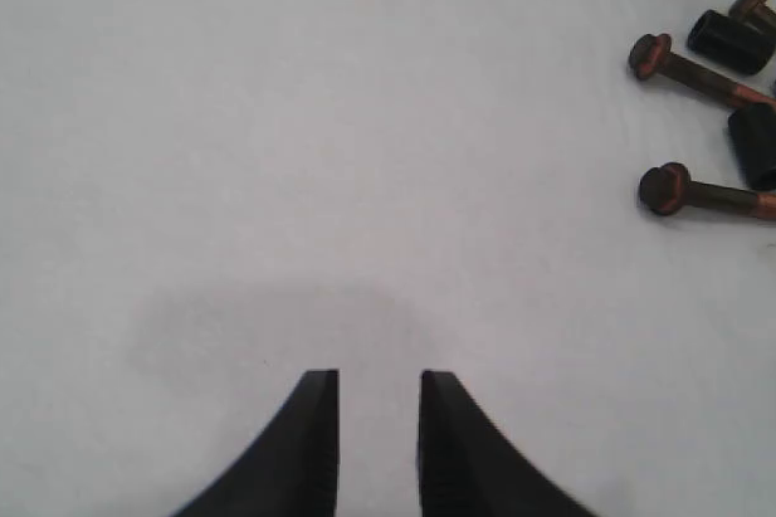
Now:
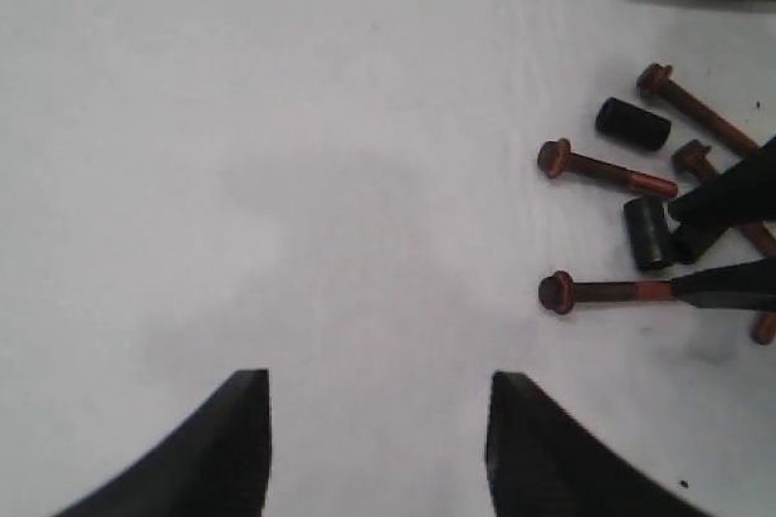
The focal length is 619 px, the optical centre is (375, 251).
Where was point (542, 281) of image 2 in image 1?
[645, 174]
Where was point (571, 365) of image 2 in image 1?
[681, 271]
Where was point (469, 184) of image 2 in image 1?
[551, 75]
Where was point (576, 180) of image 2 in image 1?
[671, 87]
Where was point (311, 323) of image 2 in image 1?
[364, 183]
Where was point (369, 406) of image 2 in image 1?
[433, 281]
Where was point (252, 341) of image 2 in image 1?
[290, 191]
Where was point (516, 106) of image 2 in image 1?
[599, 13]
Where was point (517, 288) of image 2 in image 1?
[611, 183]
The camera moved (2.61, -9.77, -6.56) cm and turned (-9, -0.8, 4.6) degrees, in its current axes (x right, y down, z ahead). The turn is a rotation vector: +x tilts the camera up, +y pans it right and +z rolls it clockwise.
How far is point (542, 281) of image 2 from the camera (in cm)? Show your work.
Same point in image 1: (645, 174)
Lens distortion: small
Corrected for the turn = (645, 174) rotated by (9, 0.8, -4.6) degrees = (654, 49)
Disparity in y = 49 - 281 = -232 px
Pixels from centre = 49 - 251 = -202 px
Depth = (focal length * move down - pixels from centre * move ahead) / disparity = (619 * (-9.77) - (-202) * (-6.56)) / (-232) = (-6047.63 - 1325.12) / (-232) = -7372.75 / (-232) = 31.8 cm
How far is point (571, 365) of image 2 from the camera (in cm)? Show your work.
Same point in image 1: (681, 271)
Lens distortion: small
Corrected for the turn = (681, 271) rotated by (9, 0.8, -4.6) degrees = (692, 148)
Disparity in y = 148 - 365 = -217 px
Pixels from centre = 148 - 251 = -103 px
Depth = (focal length * move down - pixels from centre * move ahead) / disparity = (619 * (-9.77) - (-103) * (-6.56)) / (-217) = (-6047.63 - 675.68) / (-217) = -6723.31 / (-217) = 31.0 cm
